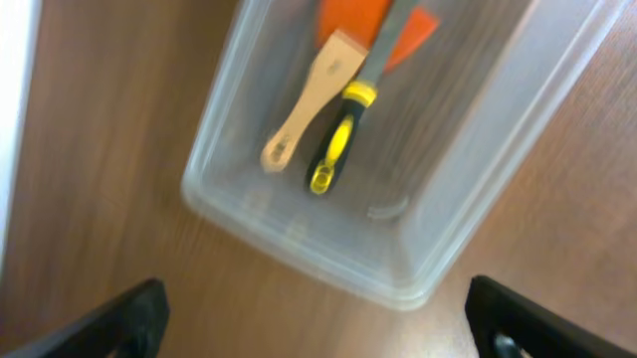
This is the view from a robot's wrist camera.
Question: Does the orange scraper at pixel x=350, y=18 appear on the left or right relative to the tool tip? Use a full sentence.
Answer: For alignment with the orange scraper at pixel x=350, y=18, the direction of travel is right.

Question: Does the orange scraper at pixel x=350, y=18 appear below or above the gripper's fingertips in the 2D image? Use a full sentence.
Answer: In the 2D image, the orange scraper at pixel x=350, y=18 is above the gripper's fingertips.

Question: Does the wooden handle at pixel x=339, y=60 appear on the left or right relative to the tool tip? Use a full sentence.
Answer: For alignment with the wooden handle at pixel x=339, y=60, the direction of travel is right.

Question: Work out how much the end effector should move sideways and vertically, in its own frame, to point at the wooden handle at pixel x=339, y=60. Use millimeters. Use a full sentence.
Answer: To center the wooden handle at pixel x=339, y=60 on the tool axis, the gripper moves 17 mm right and 44 mm up.

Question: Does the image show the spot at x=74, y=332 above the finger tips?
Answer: No.

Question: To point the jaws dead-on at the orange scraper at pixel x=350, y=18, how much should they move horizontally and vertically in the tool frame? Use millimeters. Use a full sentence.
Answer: The sideways and vertical offset from the gripper's axis to the orange scraper at pixel x=350, y=18 is 26 mm right and 75 mm up.

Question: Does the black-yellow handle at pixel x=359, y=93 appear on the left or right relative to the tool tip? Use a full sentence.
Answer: For alignment with the black-yellow handle at pixel x=359, y=93, the direction of travel is right.

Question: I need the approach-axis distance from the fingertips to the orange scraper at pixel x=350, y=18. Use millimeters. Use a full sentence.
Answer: Along the gripper's pointing direction, the orange scraper at pixel x=350, y=18 lies ahead of the fingertips by 226 mm.

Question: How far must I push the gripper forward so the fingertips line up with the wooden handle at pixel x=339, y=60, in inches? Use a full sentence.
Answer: Counting only the direction the gripper points, the wooden handle at pixel x=339, y=60 is ahead of the jaw tips by 8.4 in.

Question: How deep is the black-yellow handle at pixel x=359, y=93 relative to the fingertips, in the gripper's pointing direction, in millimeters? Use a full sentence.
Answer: To be level with the black-yellow handle at pixel x=359, y=93, the gripper must still advance 201 mm.

